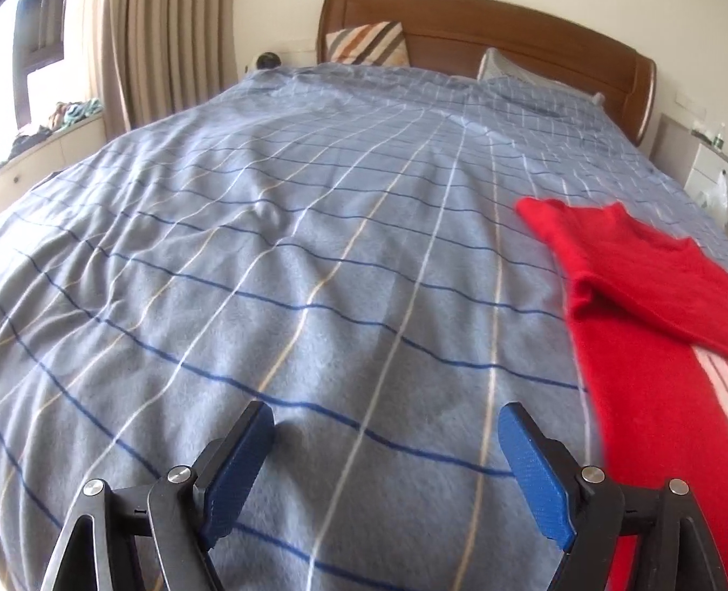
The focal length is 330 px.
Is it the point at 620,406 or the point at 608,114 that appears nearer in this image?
the point at 620,406

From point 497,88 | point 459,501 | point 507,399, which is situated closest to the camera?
point 459,501

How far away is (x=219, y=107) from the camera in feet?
2.06

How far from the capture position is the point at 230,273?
0.19 m

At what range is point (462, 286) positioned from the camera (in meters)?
0.19

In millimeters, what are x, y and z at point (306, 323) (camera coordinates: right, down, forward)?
(-27, 13, 153)

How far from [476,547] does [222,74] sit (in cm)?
249.0

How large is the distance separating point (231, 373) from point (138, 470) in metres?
0.06

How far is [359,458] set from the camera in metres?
0.11

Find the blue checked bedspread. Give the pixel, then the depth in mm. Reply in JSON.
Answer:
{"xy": [291, 261], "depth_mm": 196}

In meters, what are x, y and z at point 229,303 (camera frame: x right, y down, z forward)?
(-0.072, 0.003, 0.168)

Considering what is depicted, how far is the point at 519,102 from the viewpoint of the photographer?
1027 mm

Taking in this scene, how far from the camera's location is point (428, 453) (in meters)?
0.11

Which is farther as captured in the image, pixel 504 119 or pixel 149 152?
pixel 504 119

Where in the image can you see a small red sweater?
[674,369]

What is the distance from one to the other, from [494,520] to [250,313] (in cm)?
14.3

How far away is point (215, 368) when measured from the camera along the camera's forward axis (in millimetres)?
137

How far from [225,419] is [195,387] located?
0.082ft

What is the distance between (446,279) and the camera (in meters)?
0.19
